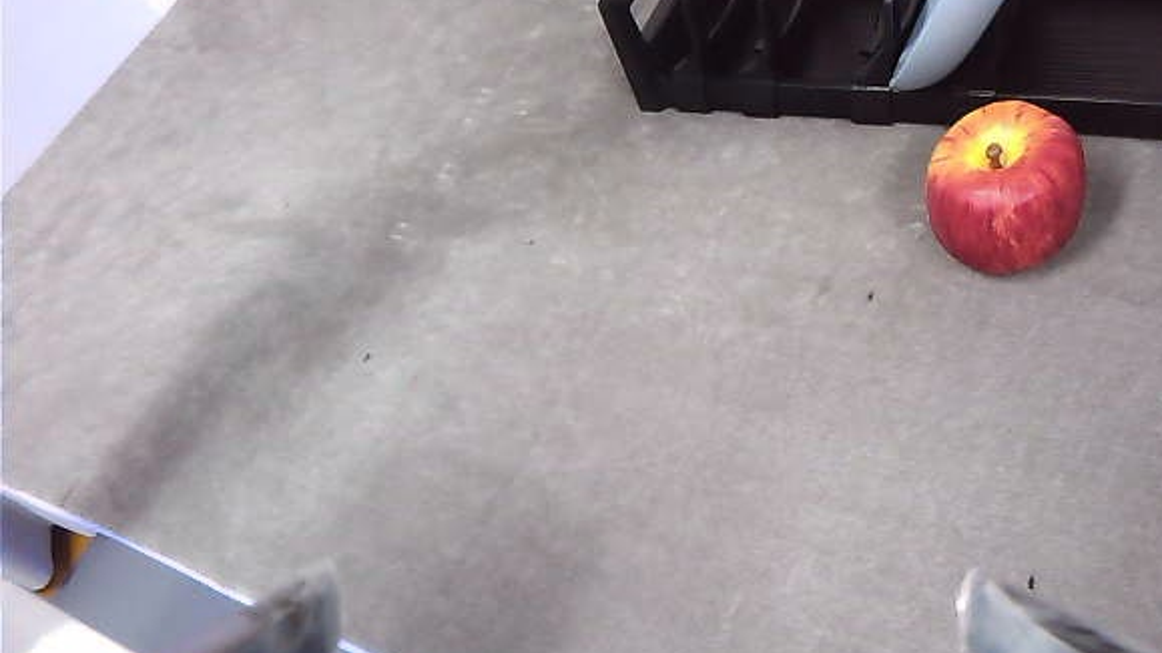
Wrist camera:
<question>How wide is the apple @ (x=1004, y=183) where the fingers would close on it? Report lengths in cm. Digits only.</question>
<answer>7.1</answer>
<question>How far away does the blue plate @ (x=964, y=11) sit from the point where this was shot? Report lengths in cm. Digits only.</question>
<answer>39.7</answer>
